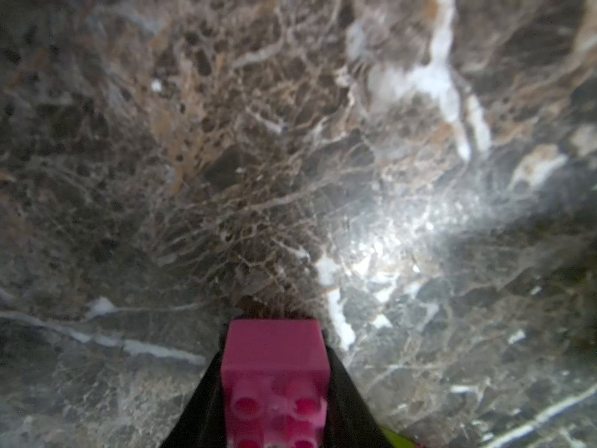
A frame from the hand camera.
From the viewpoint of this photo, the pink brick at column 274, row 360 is 75 millimeters away.
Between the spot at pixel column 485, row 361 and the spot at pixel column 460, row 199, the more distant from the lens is the spot at pixel column 485, row 361.
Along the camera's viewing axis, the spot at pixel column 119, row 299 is 81 millimeters out.
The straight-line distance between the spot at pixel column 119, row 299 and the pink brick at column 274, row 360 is 57 millimeters.
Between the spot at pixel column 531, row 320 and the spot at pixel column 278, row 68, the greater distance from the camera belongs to the spot at pixel column 531, row 320.
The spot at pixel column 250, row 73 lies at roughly 63 millimeters from the camera.
